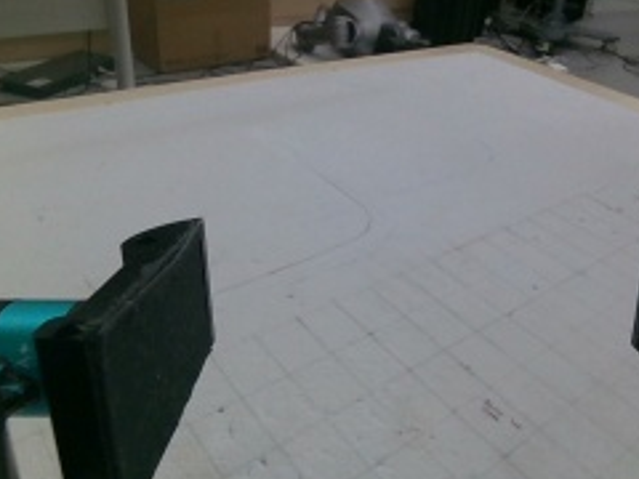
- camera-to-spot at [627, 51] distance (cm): 331.2
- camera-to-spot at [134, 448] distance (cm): 7.4
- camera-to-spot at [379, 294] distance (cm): 25.9
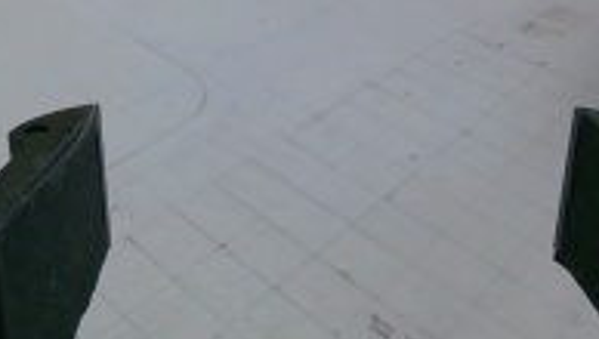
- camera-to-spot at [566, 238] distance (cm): 11.1
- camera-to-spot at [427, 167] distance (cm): 26.4
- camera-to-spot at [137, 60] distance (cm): 30.2
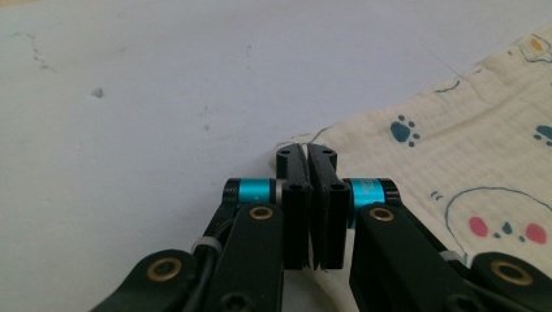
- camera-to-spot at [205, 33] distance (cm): 17.5
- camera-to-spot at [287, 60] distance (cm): 16.8
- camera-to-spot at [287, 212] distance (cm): 8.0
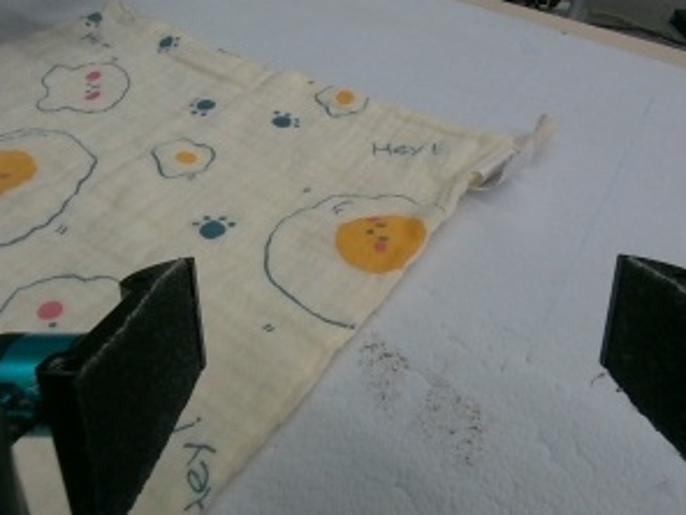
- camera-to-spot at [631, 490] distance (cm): 14.6
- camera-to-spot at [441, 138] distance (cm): 26.1
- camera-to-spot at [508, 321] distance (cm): 18.5
